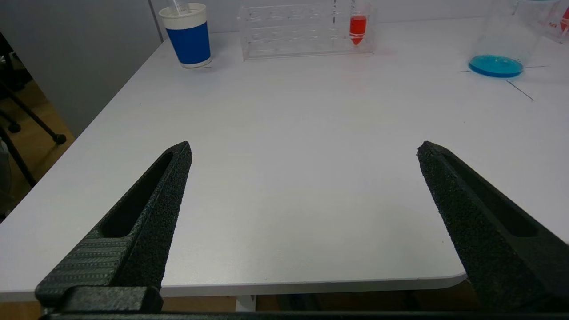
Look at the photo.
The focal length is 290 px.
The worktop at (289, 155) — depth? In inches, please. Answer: The distance between the lens and the worktop at (289, 155) is 12.6 in.
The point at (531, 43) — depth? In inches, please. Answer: The distance between the lens and the point at (531, 43) is 15.8 in.
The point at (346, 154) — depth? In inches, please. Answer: The distance between the lens and the point at (346, 154) is 12.4 in.
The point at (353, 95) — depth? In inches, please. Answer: The distance between the lens and the point at (353, 95) is 16.2 in.
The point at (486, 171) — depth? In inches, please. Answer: The distance between the lens and the point at (486, 171) is 11.1 in.
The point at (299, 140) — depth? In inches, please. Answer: The distance between the lens and the point at (299, 140) is 13.4 in.
